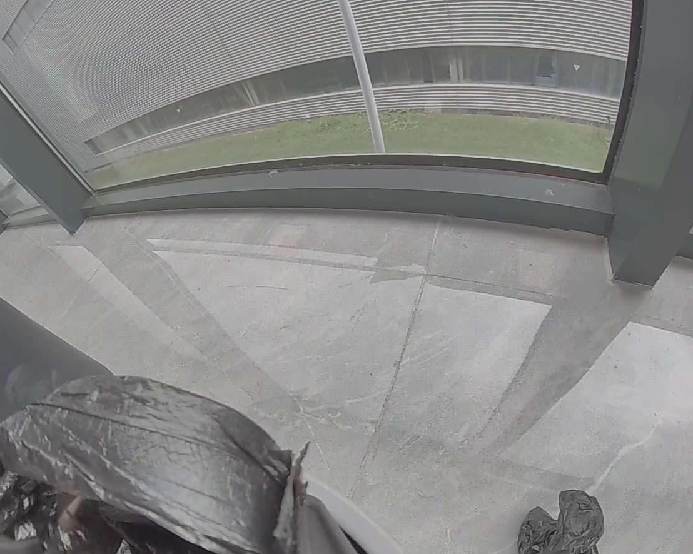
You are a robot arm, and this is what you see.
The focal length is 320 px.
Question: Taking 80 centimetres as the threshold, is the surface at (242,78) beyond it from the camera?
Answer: no

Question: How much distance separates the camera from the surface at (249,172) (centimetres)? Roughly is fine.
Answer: 67 centimetres

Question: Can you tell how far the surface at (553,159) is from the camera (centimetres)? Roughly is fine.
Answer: 47 centimetres

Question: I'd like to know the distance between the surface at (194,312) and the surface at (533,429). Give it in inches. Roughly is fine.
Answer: 20 inches

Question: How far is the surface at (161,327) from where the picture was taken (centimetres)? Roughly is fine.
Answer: 50 centimetres

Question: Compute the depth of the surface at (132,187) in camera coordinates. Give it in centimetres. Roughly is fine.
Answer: 84 centimetres

